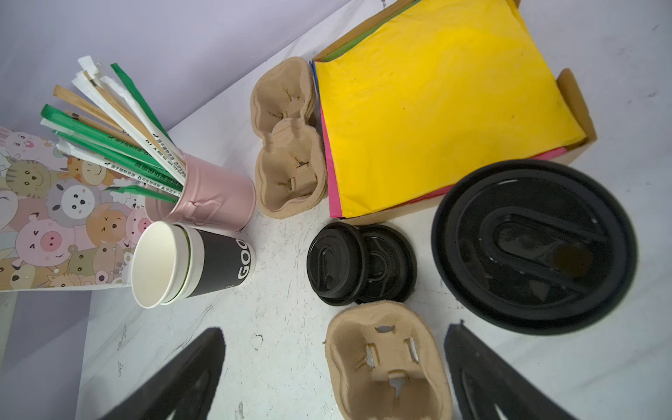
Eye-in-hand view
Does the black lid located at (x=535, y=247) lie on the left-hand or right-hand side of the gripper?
right
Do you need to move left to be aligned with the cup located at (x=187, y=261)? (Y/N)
Y
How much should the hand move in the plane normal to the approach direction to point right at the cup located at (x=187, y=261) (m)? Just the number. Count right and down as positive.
(-0.161, 0.080)
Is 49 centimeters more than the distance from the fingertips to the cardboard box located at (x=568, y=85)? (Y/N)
Y
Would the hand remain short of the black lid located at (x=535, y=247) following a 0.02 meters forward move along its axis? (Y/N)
Y
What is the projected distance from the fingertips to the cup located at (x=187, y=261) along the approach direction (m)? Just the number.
0.143
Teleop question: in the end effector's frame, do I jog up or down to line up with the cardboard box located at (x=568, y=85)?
up
